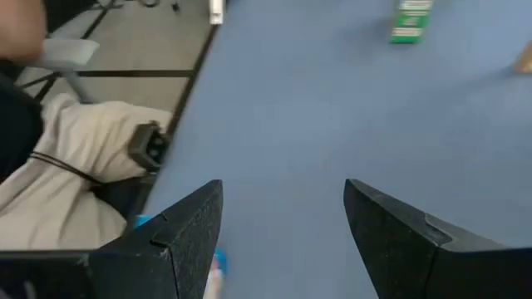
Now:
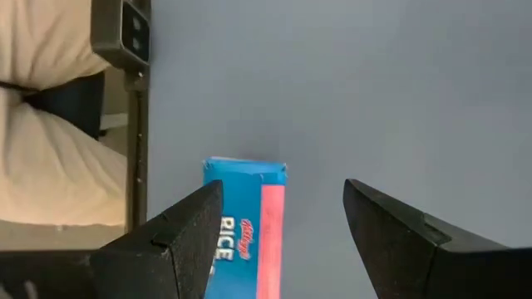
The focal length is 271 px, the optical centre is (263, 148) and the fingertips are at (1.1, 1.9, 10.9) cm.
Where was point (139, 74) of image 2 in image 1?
[152, 172]
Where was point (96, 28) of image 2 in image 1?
[133, 140]
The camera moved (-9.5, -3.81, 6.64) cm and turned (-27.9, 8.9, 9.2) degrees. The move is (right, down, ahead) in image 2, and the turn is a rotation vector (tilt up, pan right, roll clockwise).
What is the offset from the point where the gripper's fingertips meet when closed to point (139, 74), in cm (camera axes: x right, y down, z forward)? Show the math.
Match in image 1: (152, 172)
Lens distortion: small
Corrected for the turn = (152, 172) rotated by (27.9, -8.9, -9.2) degrees = (84, 56)
Parallax in x = 84 − 139 = -55 px
Pixels from centre = 84 − 263 = -179 px
Depth = (focal length × move right − pixels from centre × move ahead) / parallax = (271 × (-9.5) − (-179) × 6.64) / (-55) = (-2574.5 − (-1188.56)) / (-55) = -1385.94 / (-55) = 25.2 cm
Right of the camera = (x − centre x) × depth / focal length = (139 − 263) × 25.2 / 271 = -11.5 cm
Down from the camera = (y − centre y) × depth / focal length = (74 − 148) × 25.2 / 271 = -6.9 cm
Offset = (right, down, depth) − fingertips = (-11.5, -6.9, 25.2) − (1.1, 1.9, 10.9) = (-12.6, -8.8, 14.3) cm
Between the fingers? no
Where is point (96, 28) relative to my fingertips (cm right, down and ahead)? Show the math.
Match in image 1: (133, 140)
Lens distortion: small
Corrected for the turn = (133, 140) rotated by (27.9, -8.9, -9.2) degrees = (42, 18)
Parallax in x = 42 − 96 = -54 px
Pixels from centre = 42 − 263 = -221 px
Depth = (focal length × move right − pixels from centre × move ahead) / parallax = (271 × (-9.5) − (-221) × 6.64) / (-54) = (-2574.5 − (-1467.44)) / (-54) = -1107.06 / (-54) = 20.5 cm
Right of the camera ≈ -12.9 cm
Down from the camera ≈ -9.1 cm
Offset = (right, down, depth) − fingertips = (-12.9, -9.1, 20.5) − (1.1, 1.9, 10.9) = (-14.0, -11.0, 9.6) cm
Between the fingers? no
